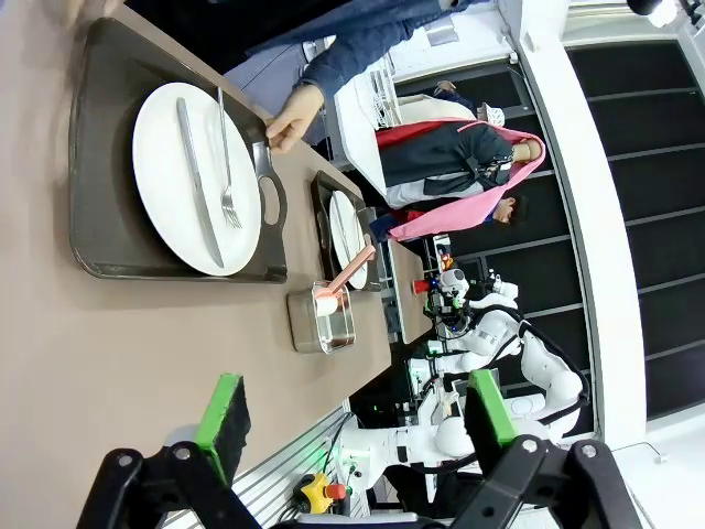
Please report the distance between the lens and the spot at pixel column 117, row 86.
36.0 cm
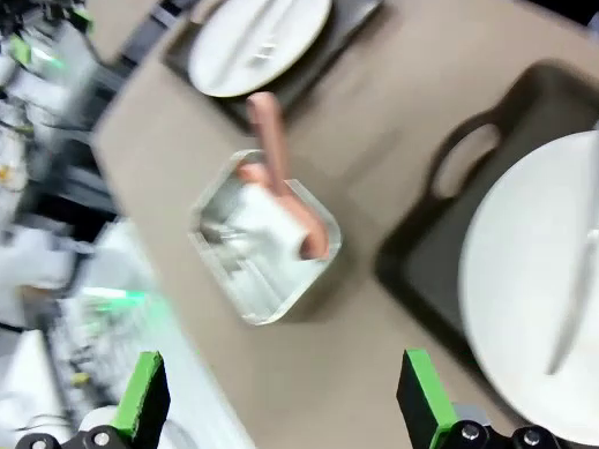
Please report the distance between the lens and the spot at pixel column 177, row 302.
54.4 cm
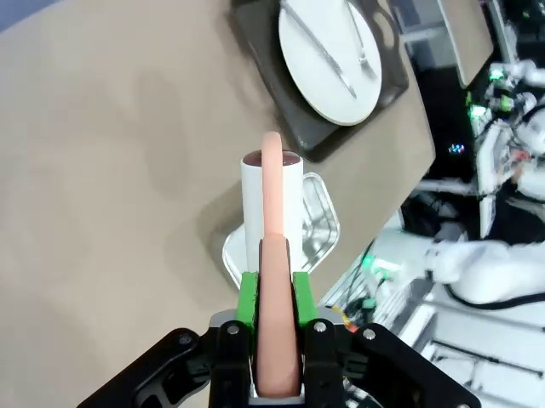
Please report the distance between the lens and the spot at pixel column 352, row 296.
84.3 cm
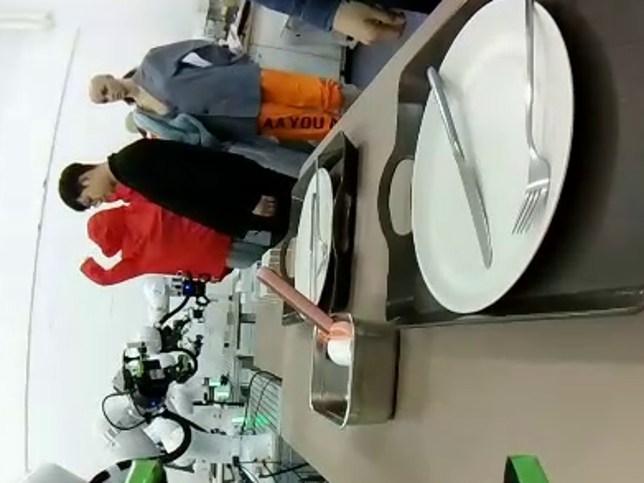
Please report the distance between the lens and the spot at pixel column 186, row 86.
209.7 cm
